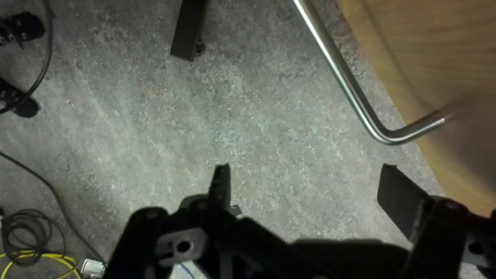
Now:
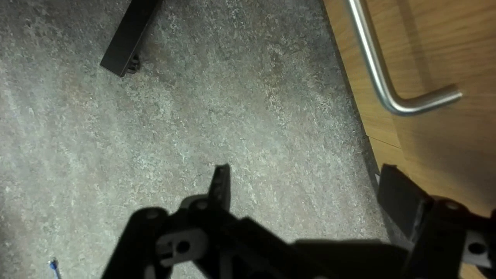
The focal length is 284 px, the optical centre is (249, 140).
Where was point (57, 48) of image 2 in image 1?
[126, 48]
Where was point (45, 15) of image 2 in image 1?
[109, 20]
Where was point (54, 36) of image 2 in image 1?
[121, 38]
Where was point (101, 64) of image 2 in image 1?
[169, 53]
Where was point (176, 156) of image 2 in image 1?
[254, 128]
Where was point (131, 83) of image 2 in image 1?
[199, 67]
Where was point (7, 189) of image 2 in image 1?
[113, 186]
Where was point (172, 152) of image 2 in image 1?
[250, 125]
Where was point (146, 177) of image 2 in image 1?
[230, 154]
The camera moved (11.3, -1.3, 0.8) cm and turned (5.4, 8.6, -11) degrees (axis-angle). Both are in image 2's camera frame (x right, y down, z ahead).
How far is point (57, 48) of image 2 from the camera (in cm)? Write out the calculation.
Match in image 1: (126, 48)
Lens distortion: small
Without the rotation = (126, 48) rotated by (-5.4, -8.6, 11) degrees = (95, 44)
Disparity in x = 95 - 57 = 38 px
Pixels from centre = 95 - 249 = -154 px
Depth = (focal length * move right - pixels from centre * move ahead) / disparity = (284 * 11.3 - (-154) * 0.8) / 38 = (3209.2 - (-123.2)) / 38 = 3332.4 / 38 = 87.7 cm
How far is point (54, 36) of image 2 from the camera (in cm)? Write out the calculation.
Match in image 1: (121, 38)
Lens distortion: small
Without the rotation = (121, 38) rotated by (-5.4, -8.6, 11) degrees = (92, 33)
Disparity in x = 92 - 54 = 38 px
Pixels from centre = 92 - 249 = -157 px
Depth = (focal length * move right - pixels from centre * move ahead) / disparity = (284 * 11.3 - (-157) * 0.8) / 38 = (3209.2 - (-125.6)) / 38 = 3334.8 / 38 = 87.8 cm
